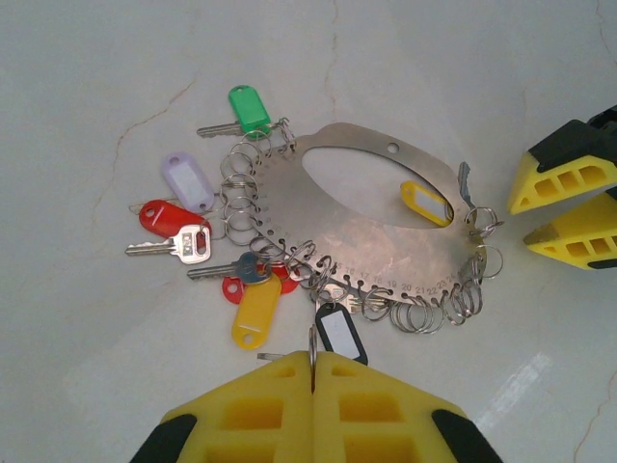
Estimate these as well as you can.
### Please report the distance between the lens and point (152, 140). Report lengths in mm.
About 267mm.

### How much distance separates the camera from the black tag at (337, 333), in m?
The depth is 0.234m.

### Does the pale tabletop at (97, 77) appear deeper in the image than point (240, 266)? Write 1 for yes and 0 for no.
1

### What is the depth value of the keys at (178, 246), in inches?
Close to 9.5in.

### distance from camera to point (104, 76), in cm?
The camera is 28.0cm from point (104, 76).

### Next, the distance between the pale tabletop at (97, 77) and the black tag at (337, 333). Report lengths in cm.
Around 25.3cm.

